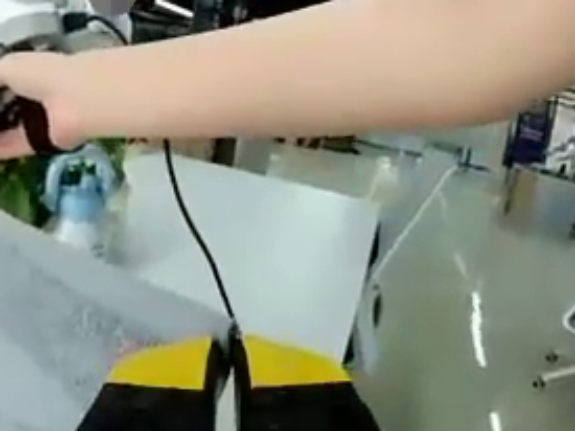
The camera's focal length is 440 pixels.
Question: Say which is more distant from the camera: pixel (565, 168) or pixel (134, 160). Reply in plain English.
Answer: Looks like pixel (565, 168).

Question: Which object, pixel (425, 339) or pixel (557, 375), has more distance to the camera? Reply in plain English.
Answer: That's pixel (425, 339).

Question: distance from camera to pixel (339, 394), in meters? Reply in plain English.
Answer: 0.09 meters.

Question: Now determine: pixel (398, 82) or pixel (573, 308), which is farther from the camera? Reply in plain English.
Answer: Pixel (573, 308) sits farther back.

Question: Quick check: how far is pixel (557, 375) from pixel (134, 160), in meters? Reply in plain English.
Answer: Approximately 2.20 meters.

